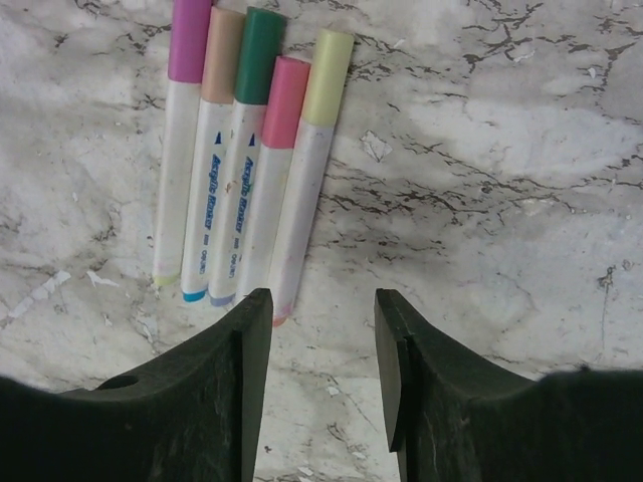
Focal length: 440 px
**Does the point at (253, 360) or the point at (599, 138) sit farther from the camera?**
point at (599, 138)

**Tell me the distance between the camera and the point at (634, 103). In cm, please. Digits only.**
13.1

**Camera distance of the point at (176, 285), in cm? Digits only.**
21.5

